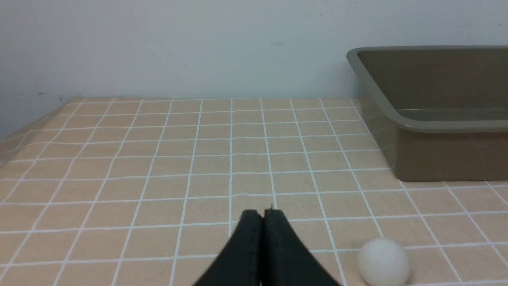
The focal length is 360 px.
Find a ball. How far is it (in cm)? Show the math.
Location: (383, 259)
Edge pixels: (358, 261), (408, 261)
Apparent span = 408 − 358 = 50 px
True span ≈ 3.8 cm
Depth = focal length × true span / apparent span = 360 × 3.8 / 50 = 27.4 cm
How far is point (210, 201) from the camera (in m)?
0.38
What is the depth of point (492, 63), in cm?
51.3
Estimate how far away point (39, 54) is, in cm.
55.5
